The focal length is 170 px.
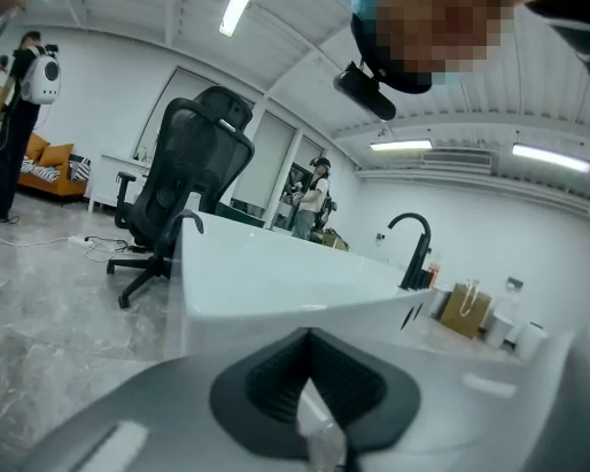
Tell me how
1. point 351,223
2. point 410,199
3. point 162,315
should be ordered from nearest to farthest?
point 162,315 < point 410,199 < point 351,223

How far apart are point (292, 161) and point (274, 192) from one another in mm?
715

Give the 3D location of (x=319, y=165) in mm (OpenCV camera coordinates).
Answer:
(294, -852, 2001)

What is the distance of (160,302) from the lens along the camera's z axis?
799 mm

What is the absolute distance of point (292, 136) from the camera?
3.255m

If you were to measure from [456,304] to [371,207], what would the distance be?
2816 mm

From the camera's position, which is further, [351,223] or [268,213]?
[351,223]

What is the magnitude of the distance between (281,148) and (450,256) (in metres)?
3.768

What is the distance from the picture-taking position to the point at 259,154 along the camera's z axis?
9.953 feet

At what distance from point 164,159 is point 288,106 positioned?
2.985 m

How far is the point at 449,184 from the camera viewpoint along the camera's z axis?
8.595 ft

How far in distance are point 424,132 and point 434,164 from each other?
658 mm

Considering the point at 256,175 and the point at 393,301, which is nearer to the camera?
the point at 393,301

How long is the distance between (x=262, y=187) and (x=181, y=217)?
9.647 feet

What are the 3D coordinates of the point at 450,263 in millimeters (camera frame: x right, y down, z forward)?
(2754, 472, 2395)

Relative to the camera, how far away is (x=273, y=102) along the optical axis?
9.241ft

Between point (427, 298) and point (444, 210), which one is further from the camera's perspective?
point (444, 210)

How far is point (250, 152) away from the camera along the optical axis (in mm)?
892

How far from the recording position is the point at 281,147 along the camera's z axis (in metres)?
3.213

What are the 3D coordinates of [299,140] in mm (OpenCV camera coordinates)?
(69, -1930, 3253)

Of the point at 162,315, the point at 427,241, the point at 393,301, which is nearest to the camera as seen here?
the point at 393,301

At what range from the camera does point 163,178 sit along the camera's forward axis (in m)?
0.660

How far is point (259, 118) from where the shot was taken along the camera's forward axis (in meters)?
2.772
